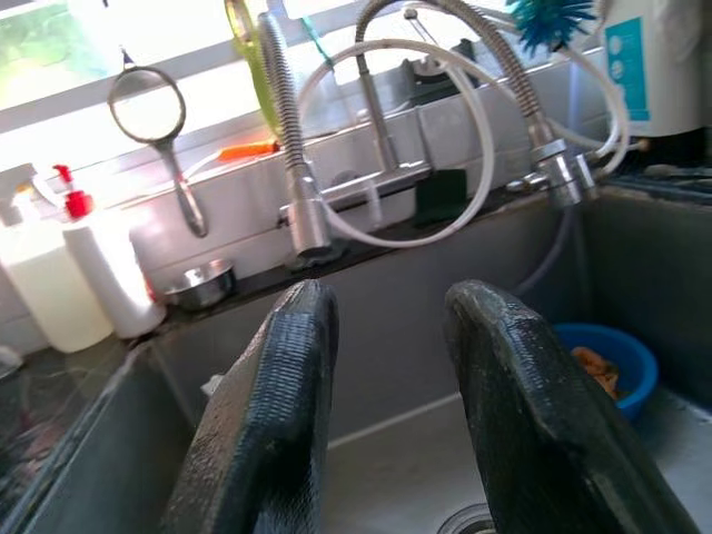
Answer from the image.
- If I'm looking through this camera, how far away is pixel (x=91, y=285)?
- roughly 459 mm
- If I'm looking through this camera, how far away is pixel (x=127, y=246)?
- roughly 477 mm
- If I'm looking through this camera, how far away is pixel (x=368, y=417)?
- roughly 556 mm
